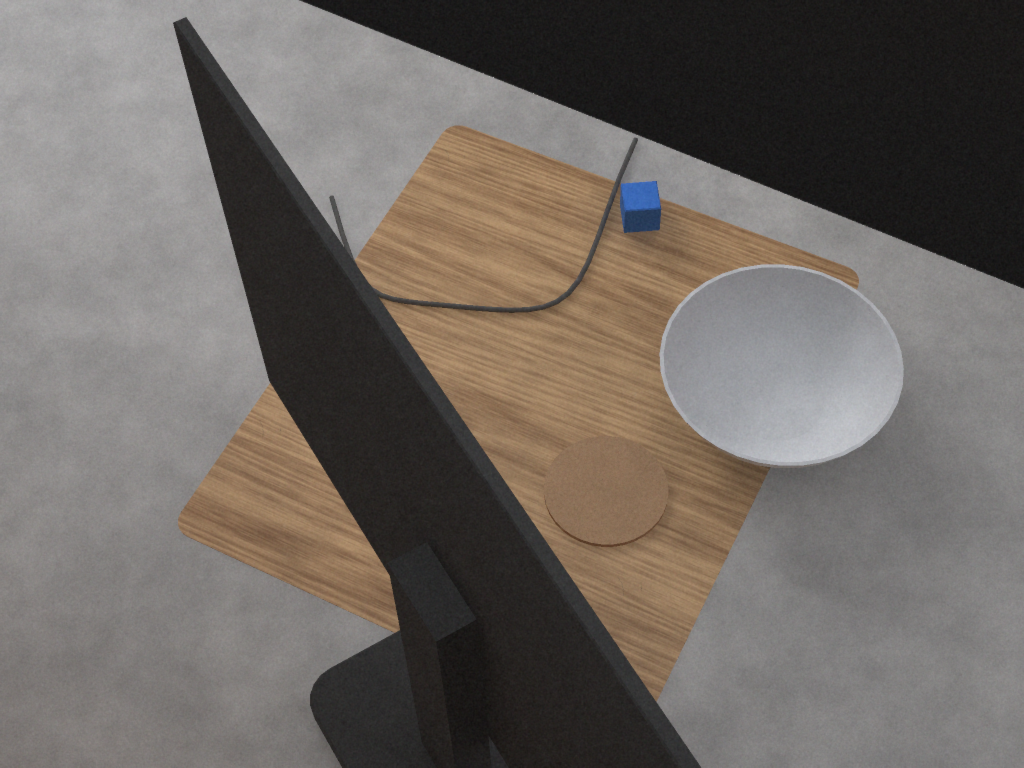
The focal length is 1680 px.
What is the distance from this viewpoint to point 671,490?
1.264m

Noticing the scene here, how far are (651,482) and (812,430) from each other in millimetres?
132

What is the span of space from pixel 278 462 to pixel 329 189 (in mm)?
271

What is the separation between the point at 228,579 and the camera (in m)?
1.234

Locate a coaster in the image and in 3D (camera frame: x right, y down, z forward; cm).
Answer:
(606, 491), at (7.1, 8.1, 126.0)

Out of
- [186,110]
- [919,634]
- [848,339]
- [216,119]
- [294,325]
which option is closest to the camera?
[216,119]

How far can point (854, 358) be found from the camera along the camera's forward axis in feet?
4.263

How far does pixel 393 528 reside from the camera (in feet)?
3.339

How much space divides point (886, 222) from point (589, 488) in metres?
0.746

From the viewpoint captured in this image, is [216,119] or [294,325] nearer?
[216,119]

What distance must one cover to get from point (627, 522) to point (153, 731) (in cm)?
37.1

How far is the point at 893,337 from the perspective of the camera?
126.8cm

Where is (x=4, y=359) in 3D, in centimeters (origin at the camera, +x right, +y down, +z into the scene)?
(-40.7, -2.0, 134.6)

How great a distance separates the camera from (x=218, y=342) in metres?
1.349

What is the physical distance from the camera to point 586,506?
1254mm

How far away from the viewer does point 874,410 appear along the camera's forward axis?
49.62 inches

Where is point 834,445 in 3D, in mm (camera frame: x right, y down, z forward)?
(242, 46, 1259)

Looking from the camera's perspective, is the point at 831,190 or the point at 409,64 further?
the point at 831,190
